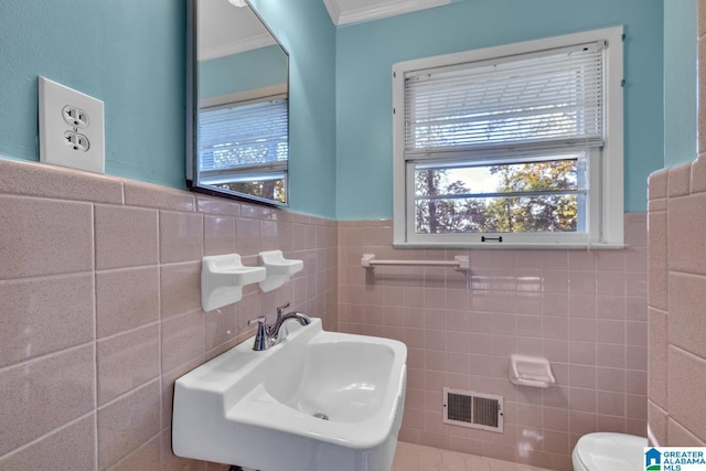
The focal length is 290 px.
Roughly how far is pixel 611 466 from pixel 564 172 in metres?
1.26

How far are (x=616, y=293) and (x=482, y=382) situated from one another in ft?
2.51

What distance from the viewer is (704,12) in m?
0.44

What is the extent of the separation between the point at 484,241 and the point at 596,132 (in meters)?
0.73

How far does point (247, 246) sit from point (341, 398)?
1.97 feet

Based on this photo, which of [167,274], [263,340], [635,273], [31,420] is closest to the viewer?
[31,420]

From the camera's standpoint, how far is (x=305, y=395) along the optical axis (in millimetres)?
974

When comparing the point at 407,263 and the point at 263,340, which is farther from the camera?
the point at 407,263

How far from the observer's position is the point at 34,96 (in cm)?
43

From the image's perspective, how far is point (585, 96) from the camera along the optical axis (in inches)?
56.3

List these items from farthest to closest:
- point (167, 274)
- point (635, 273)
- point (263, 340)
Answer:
point (635, 273) → point (263, 340) → point (167, 274)

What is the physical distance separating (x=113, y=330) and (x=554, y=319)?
5.65 ft

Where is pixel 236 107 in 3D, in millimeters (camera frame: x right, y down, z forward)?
(-354, -390, 884)

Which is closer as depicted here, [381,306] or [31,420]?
[31,420]

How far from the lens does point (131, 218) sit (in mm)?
544

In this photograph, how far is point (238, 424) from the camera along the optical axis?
0.59m

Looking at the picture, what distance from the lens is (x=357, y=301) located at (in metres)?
1.71

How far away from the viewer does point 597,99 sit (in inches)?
55.8

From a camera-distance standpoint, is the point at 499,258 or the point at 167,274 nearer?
the point at 167,274

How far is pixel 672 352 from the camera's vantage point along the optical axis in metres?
0.48

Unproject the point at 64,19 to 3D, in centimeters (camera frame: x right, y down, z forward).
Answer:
(-47, -35, 47)

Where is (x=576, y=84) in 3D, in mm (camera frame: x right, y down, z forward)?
(1112, -752, 1445)

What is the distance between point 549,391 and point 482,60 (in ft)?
5.68
